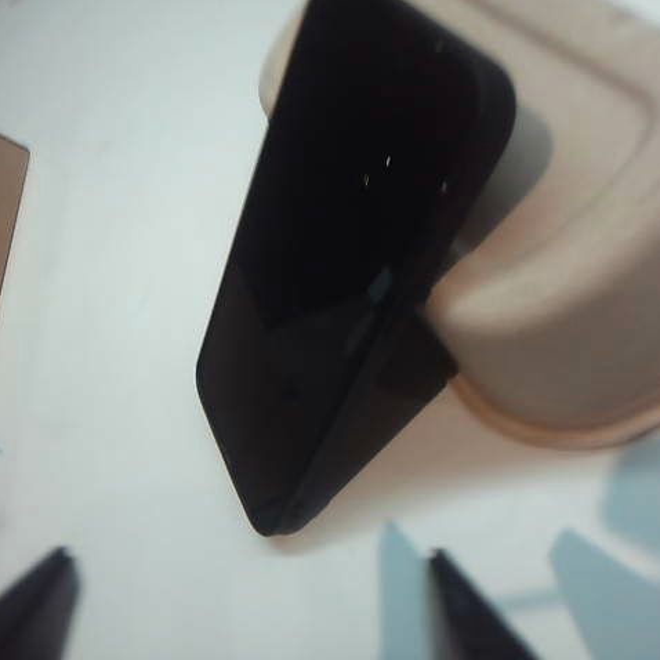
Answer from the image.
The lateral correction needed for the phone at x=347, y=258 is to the right.
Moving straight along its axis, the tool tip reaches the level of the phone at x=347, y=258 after 8.1 cm.
